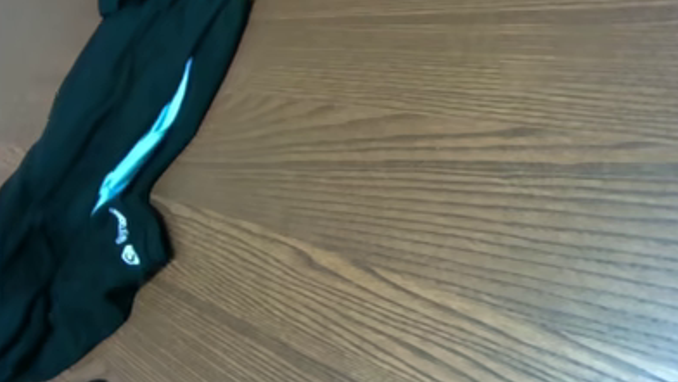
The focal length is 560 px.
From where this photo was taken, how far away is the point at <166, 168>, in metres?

Close to 0.592 metres.

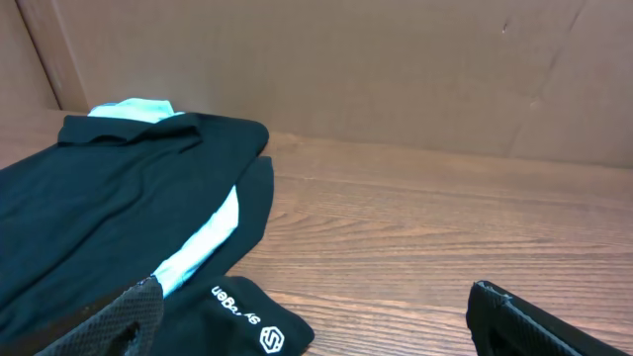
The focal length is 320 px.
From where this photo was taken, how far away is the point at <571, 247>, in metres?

Close to 0.391 metres.

